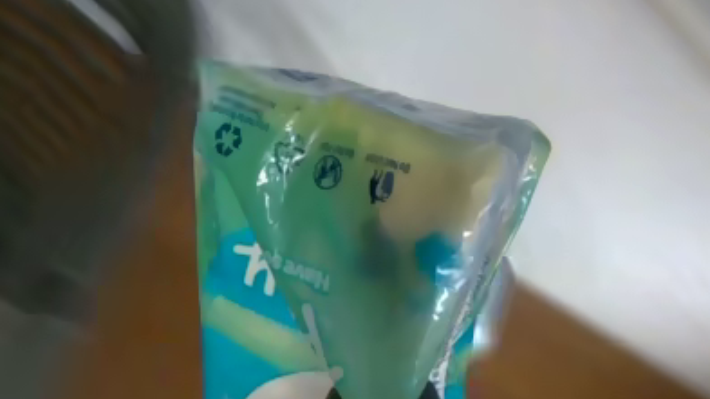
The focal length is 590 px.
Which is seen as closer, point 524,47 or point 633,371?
point 524,47

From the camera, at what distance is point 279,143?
9.6cm

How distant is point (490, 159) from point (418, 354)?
0.03m

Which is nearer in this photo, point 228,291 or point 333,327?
point 333,327

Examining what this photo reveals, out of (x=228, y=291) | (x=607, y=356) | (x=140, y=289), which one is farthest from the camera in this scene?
(x=607, y=356)

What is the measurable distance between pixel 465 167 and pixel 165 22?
0.24m

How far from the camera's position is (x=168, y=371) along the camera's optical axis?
1.626 ft

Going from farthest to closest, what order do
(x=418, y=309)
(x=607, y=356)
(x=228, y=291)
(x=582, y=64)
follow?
(x=607, y=356), (x=582, y=64), (x=228, y=291), (x=418, y=309)

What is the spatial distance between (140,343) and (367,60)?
302mm

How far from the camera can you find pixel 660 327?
798 millimetres

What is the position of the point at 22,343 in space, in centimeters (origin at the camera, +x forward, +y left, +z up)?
(37.9, 20.9, -9.1)

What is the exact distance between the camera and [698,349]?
2.722ft

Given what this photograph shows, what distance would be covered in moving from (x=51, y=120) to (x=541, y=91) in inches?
14.65

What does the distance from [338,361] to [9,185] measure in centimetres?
42.5

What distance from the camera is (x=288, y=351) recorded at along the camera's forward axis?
0.12 meters

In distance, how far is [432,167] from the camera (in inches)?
3.28

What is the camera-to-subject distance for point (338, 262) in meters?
0.09

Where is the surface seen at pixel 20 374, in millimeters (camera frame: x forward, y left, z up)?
(373, 207, -109)

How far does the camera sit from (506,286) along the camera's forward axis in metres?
0.77

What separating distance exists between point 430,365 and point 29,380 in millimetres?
372

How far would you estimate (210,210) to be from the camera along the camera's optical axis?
0.11 metres

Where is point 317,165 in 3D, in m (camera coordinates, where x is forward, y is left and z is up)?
(0.092, 0.006, 0.005)

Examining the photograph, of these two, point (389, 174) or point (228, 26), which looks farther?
point (228, 26)
